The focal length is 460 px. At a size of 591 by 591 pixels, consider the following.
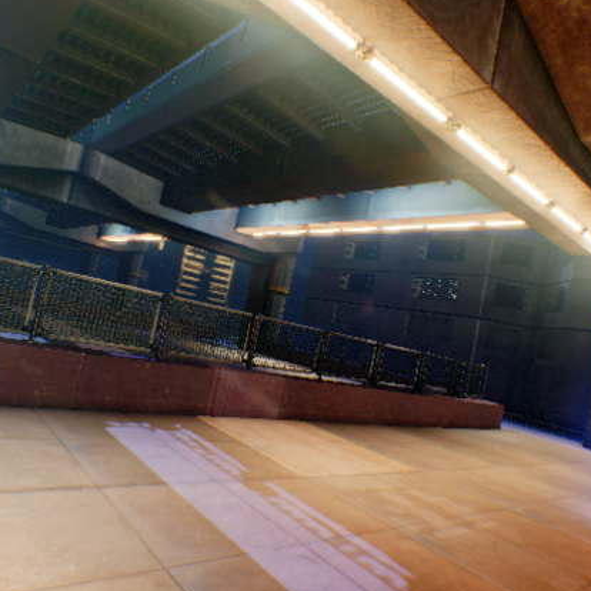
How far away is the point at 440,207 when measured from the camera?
19030 mm

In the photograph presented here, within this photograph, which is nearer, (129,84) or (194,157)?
(129,84)

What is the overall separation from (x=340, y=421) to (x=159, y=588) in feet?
29.1

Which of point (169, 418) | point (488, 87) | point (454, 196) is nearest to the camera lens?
point (488, 87)

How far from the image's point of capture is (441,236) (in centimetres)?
3673

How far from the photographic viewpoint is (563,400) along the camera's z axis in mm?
29138

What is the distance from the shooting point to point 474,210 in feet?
59.1

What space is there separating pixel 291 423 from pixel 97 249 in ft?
151

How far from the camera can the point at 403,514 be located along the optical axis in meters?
6.06

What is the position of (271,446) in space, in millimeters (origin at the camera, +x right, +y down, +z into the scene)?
(-457, 2568, 7854)

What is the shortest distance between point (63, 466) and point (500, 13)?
8.72 m

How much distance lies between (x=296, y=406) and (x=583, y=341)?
24.7m

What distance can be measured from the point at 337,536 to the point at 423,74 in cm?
646

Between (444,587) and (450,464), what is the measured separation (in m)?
5.75

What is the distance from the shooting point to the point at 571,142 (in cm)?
957

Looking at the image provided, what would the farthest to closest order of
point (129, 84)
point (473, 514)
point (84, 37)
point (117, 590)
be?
1. point (129, 84)
2. point (84, 37)
3. point (473, 514)
4. point (117, 590)

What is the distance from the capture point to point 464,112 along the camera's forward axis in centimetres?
808

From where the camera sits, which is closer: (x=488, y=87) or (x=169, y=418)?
(x=488, y=87)

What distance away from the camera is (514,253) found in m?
34.6

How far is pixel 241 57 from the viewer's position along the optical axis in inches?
586

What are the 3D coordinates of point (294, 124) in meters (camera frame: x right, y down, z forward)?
(-0.13, -5.92, 15.86)

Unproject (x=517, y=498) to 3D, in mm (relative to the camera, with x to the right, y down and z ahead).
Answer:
(3668, 3432, 8314)

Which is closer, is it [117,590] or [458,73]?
[117,590]
